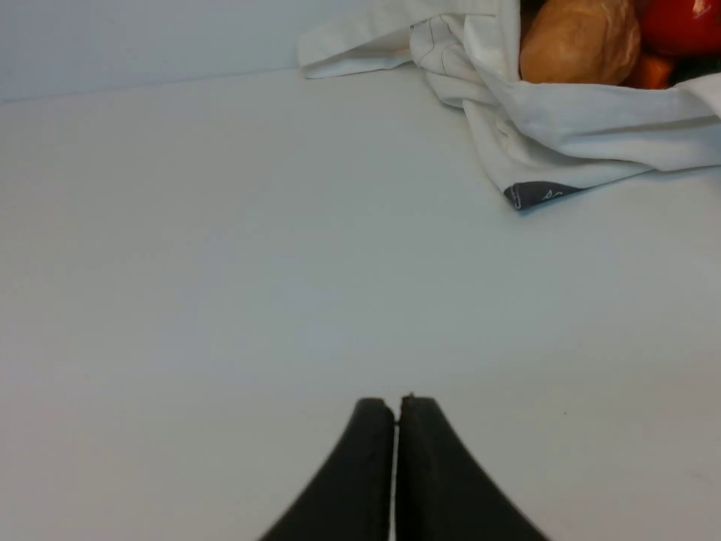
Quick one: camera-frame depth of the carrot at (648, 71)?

400 millimetres.

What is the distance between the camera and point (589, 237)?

354 millimetres.

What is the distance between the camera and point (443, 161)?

422 millimetres.

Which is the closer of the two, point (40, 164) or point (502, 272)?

Point (502, 272).

